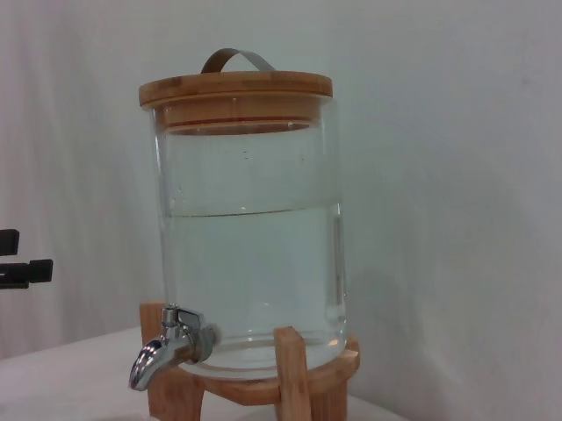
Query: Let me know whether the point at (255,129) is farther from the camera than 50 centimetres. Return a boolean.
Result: false
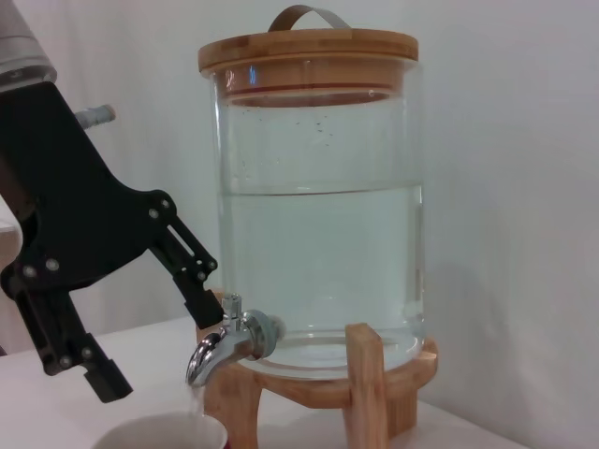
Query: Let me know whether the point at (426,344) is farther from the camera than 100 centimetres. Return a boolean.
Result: false
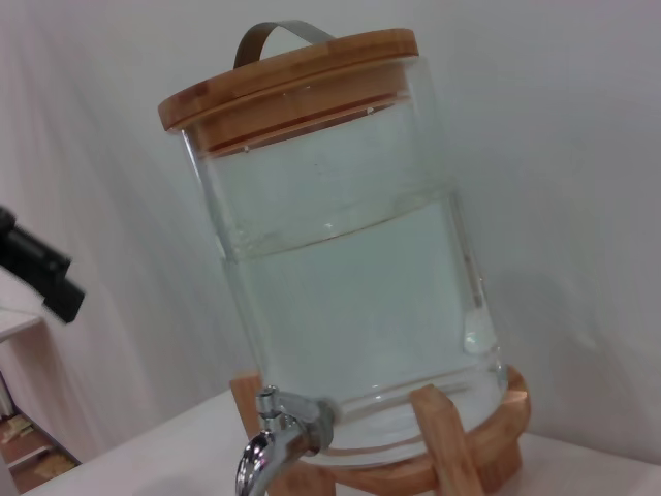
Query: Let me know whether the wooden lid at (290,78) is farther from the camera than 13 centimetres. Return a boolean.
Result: true
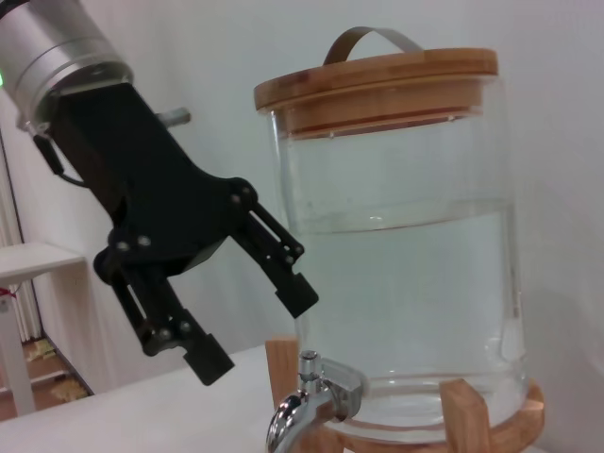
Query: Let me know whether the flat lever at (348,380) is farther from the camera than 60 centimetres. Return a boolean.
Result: false
